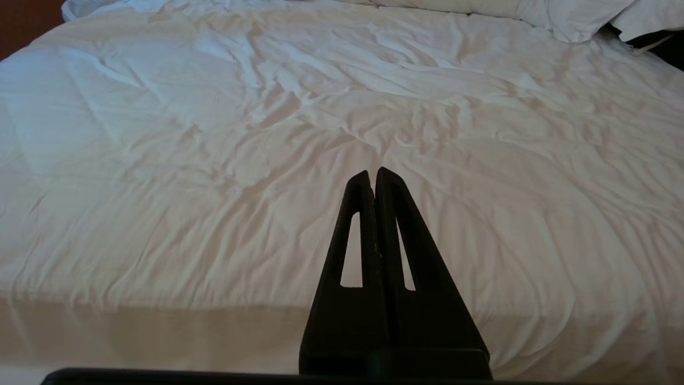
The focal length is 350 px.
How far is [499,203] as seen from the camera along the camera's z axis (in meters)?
0.476

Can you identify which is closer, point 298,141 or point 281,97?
point 298,141

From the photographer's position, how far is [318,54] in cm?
82.1

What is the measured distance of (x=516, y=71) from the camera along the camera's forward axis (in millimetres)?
799

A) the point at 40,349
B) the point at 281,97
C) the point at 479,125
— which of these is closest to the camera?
the point at 40,349

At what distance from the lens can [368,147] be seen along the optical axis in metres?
0.560

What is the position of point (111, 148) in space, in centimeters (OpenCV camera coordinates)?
(-35.2, -7.5, 52.4)

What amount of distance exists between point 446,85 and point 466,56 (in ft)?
0.639

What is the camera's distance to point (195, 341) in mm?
417

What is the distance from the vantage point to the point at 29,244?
1.341ft

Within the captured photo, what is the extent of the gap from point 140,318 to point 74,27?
868mm

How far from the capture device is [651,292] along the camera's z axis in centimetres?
38.9

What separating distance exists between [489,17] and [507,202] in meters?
0.883

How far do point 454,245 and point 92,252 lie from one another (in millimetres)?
433

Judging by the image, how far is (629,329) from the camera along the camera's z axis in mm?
383

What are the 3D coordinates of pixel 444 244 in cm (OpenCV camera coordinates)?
(12.4, 5.7, 42.3)

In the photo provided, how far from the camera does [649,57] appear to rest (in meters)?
0.904

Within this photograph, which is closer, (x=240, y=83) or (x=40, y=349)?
(x=40, y=349)

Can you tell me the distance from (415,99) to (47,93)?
691 mm

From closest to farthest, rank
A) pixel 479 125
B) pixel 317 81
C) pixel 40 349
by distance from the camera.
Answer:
pixel 40 349 < pixel 479 125 < pixel 317 81

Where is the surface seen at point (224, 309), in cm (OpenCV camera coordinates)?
(-13.4, 12.6, 39.2)

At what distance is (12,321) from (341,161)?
457 millimetres

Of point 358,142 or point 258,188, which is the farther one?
point 358,142
